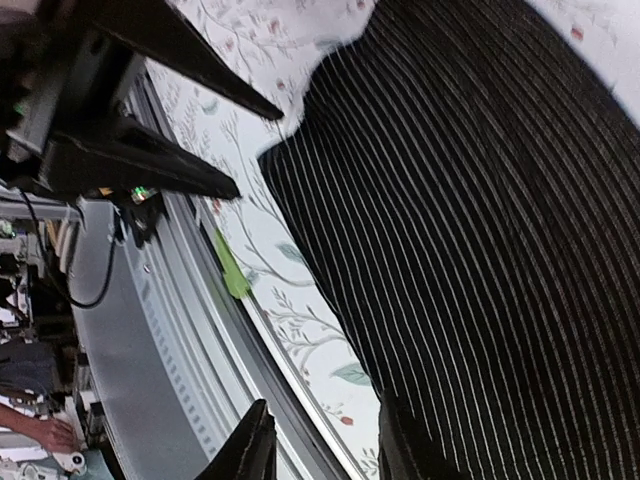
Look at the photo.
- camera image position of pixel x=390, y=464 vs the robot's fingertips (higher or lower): lower
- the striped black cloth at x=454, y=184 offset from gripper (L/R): right 56 millimetres
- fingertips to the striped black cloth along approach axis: 72 millimetres
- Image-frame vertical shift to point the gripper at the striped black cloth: up
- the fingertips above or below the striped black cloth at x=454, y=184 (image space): below
